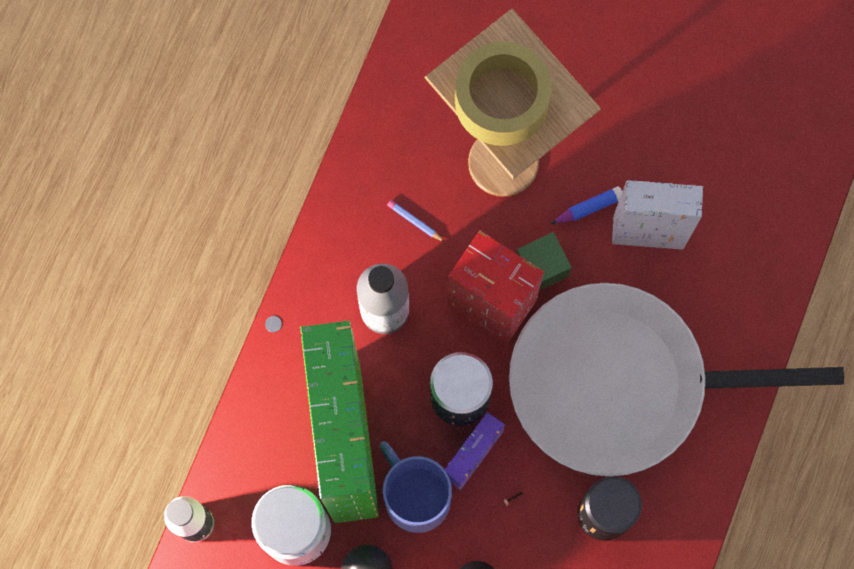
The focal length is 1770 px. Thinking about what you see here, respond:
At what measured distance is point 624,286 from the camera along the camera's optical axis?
219.8 centimetres

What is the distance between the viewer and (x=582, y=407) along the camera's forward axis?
2206mm

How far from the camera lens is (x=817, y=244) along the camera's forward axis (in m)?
2.25

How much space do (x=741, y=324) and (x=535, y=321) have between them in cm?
26.5

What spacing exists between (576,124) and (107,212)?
1.22 metres

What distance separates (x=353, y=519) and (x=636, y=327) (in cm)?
42.7

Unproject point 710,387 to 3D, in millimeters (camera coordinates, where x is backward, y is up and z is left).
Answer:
(-2174, -126, -347)

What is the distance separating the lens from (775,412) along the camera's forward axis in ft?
9.55

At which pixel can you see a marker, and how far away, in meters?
(590,205), 2.249 meters

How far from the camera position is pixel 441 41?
2319 mm

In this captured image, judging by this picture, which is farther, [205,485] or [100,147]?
[100,147]

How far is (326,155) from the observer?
228.4 centimetres

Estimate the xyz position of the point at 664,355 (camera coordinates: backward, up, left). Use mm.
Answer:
(-2220, -89, -298)

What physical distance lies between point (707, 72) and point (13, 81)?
130.4 cm

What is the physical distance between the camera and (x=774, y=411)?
2.91 m

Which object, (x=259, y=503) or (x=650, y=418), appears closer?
(x=259, y=503)

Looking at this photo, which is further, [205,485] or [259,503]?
[205,485]

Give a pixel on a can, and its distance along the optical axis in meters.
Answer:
[609,508], 2.060 meters

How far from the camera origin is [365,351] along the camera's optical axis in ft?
7.30
